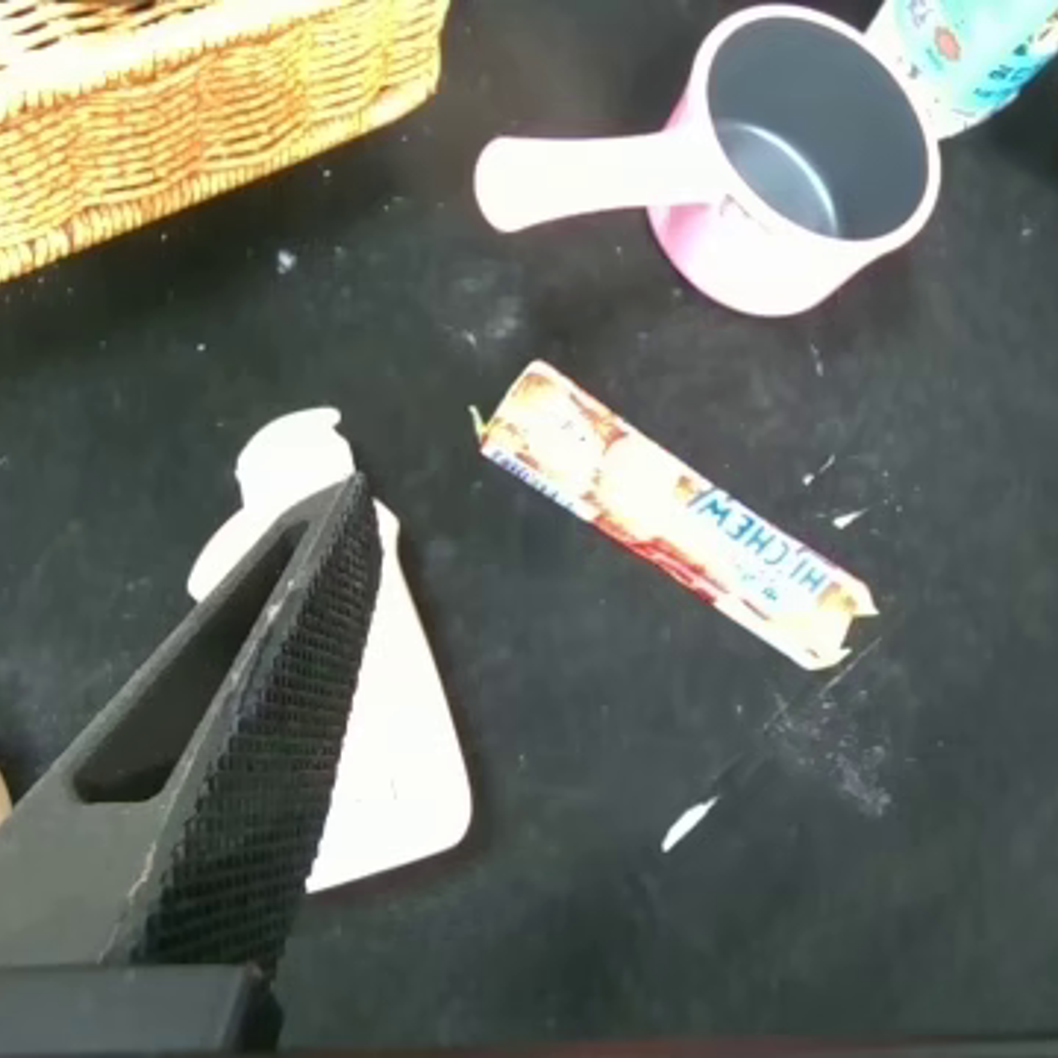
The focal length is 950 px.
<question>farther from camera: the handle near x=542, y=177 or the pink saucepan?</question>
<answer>pink saucepan</answer>
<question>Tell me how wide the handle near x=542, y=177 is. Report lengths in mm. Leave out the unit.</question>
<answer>19</answer>
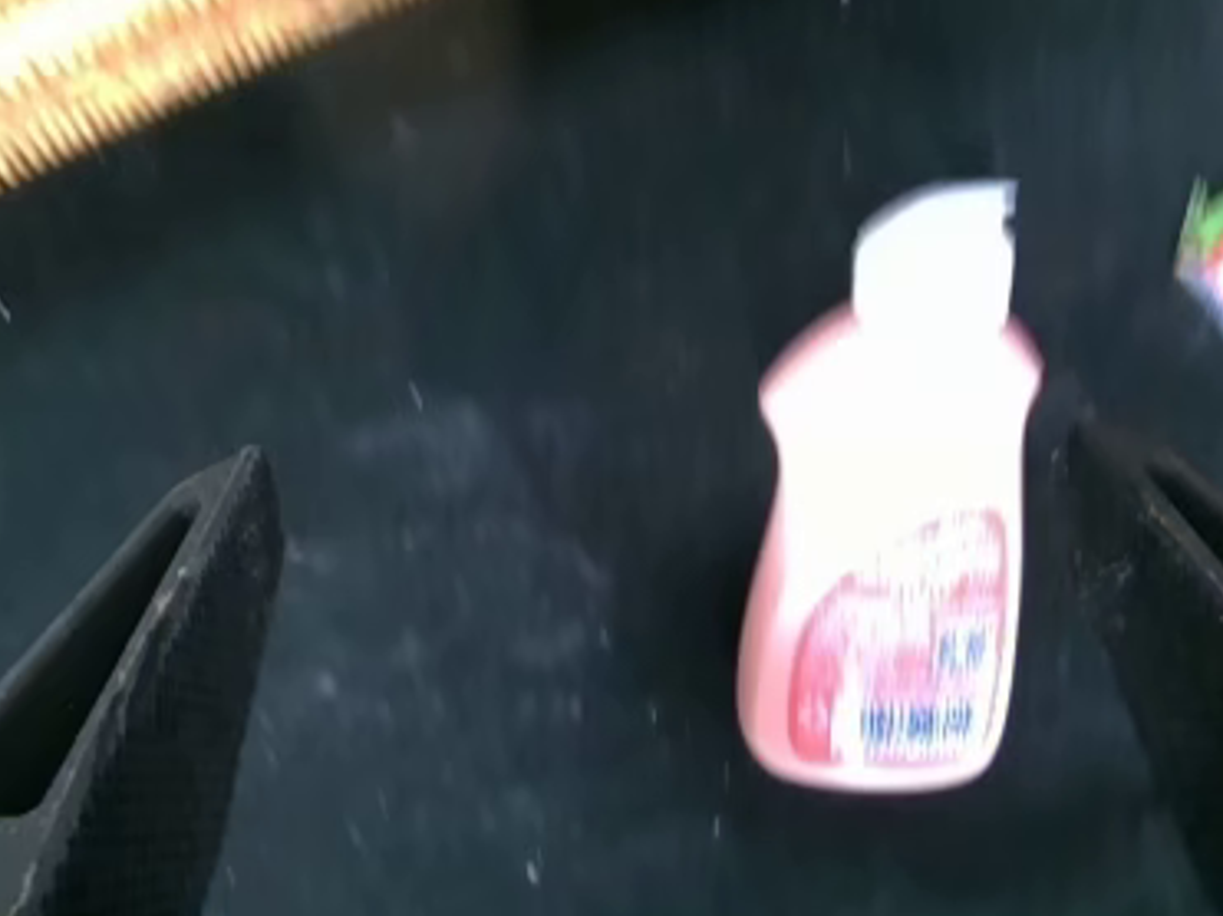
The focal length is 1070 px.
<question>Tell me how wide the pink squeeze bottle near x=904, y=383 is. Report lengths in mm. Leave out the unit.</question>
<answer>46</answer>
